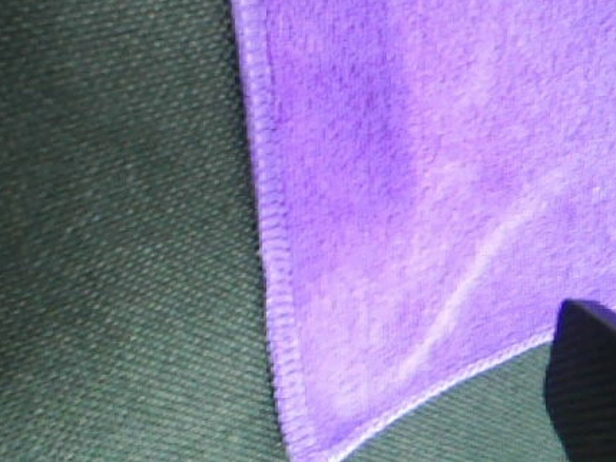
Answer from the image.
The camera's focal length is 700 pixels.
[request] checking depth order, pixel [376, 47] or pixel [380, 381] nearer the camera?
[reply] pixel [376, 47]
[request] checking depth order, pixel [36, 309] or pixel [509, 7] nearer the camera?
[reply] pixel [36, 309]
[request] checking depth order, pixel [0, 421] or pixel [261, 439] nearer the camera?
[reply] pixel [0, 421]
[request] Report the depth value at pixel [207, 138]. I need it in mm.
[reply] 126
